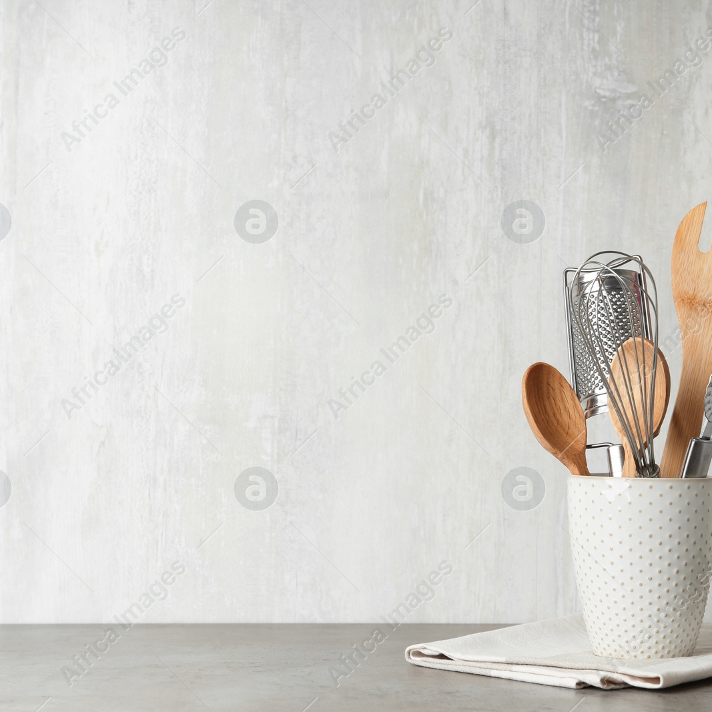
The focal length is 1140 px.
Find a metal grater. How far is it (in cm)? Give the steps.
Position in the image: (605, 322)
Endpoints: (586, 416), (622, 261)
Span in the image = √((622 − 586)² + (416 − 261)²) = 159 px
Physical span ≈ 11.2 cm
Distance from the camera = focal length × physical span ÷ span in the image = 1140 × 11.2 ÷ 159 = 80.3 cm
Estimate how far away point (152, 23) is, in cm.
94.6
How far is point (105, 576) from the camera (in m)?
0.910
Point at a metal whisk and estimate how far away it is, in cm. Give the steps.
Position in the image: (600, 341)
Endpoints: (602, 253), (638, 475)
Span in the image = √((638 − 602)² + (475 − 253)²) = 225 px
Physical span ≈ 15.6 cm
Distance from the camera = focal length × physical span ÷ span in the image = 1140 × 15.6 ÷ 225 = 79.0 cm
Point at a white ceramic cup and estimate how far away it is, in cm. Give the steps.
Position in the image: (644, 560)
Endpoints: (639, 477), (646, 656)
Span in the image = √((646 − 639)² + (656 − 477)²) = 179 px
Physical span ≈ 11.5 cm
Distance from the camera = focal length × physical span ÷ span in the image = 1140 × 11.5 ÷ 179 = 73.2 cm
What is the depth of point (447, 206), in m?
0.939
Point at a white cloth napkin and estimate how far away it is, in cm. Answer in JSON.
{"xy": [585, 667], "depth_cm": 70.8}
